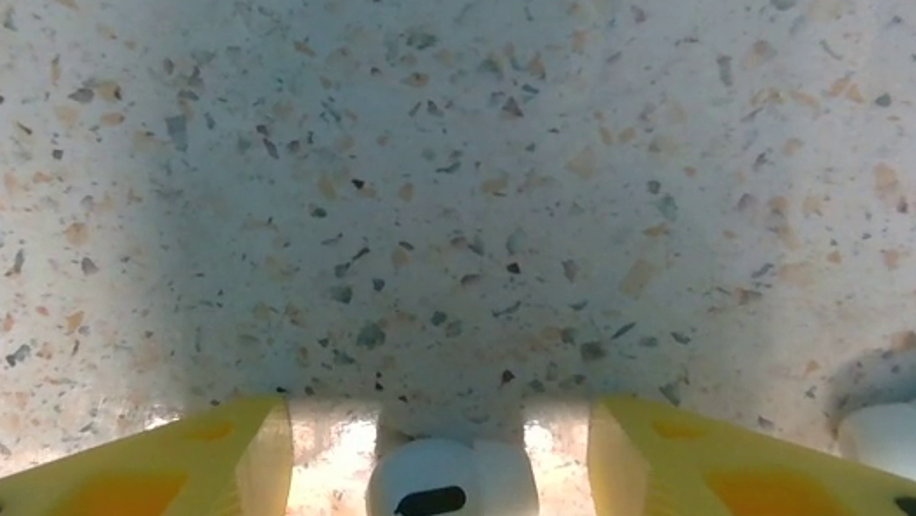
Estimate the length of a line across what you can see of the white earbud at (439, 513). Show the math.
Actual size: about 2.2 cm
Endpoints: (368, 513), (537, 513)
Size in pixels = 537 - 368 = 169 px
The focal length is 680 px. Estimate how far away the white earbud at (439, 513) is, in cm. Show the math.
Distance = focal length * actual size / size in pixels = 680 * 2.2 / 169 = 8.9 cm
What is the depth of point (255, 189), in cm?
8.5
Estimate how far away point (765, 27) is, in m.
0.078
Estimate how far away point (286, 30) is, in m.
0.079
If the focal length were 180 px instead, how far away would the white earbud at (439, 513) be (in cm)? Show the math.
Distance = focal length * actual size / size in pixels = 180 * 2.2 / 169 = 2.3 cm
